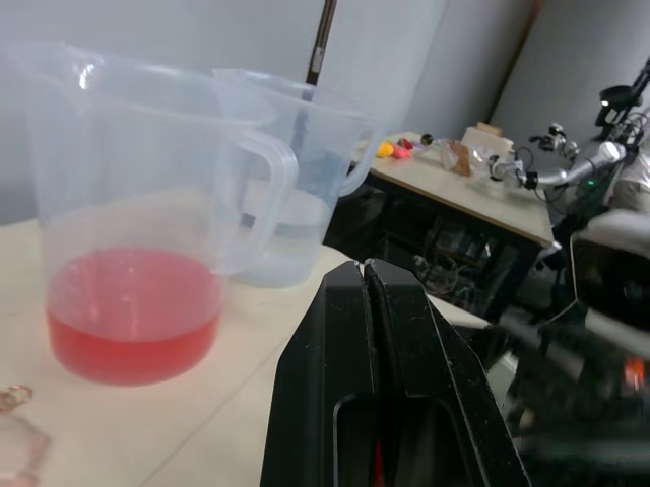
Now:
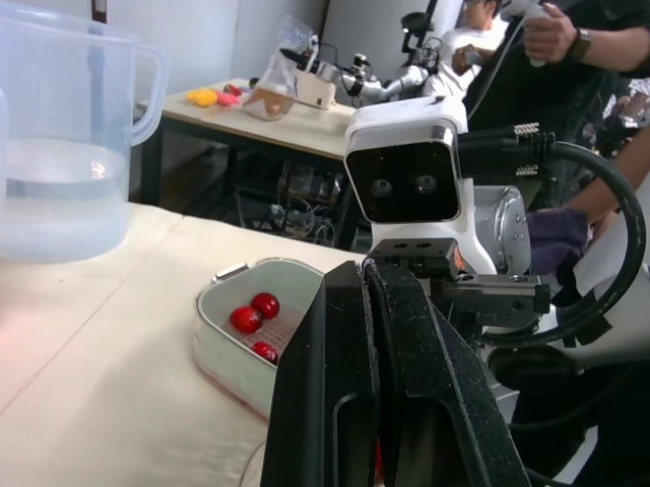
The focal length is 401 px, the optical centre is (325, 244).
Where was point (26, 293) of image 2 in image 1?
[236, 309]
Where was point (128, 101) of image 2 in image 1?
[345, 160]
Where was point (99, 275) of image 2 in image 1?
[288, 305]
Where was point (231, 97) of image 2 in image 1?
[404, 151]
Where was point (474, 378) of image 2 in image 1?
on the gripper
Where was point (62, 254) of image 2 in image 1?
[264, 280]
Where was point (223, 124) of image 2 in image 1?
[396, 177]
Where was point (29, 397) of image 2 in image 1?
[234, 403]
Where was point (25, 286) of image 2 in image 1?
[235, 302]
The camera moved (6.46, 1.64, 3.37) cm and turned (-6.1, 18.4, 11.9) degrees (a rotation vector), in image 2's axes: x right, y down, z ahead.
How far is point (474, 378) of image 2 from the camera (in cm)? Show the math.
Same point in image 1: it moves with the camera, so can't triangulate
Depth by eye ≈ 6.1 cm
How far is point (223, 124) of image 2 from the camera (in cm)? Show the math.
Same point in image 1: (396, 177)
Lens distortion: small
Without the rotation = (396, 177) rotated by (6.1, -18.4, -11.9) degrees = (247, 132)
Shift in x = 247 - 223 = 24 px
Pixels from centre = 247 - 325 = -78 px
Depth = (focal length · move right - pixels from centre · move ahead) / shift = (401 · 6.46 - (-78) · 3.37) / 24 = (2590.46 - (-262.86)) / 24 = 2853.32 / 24 = 118.9 cm
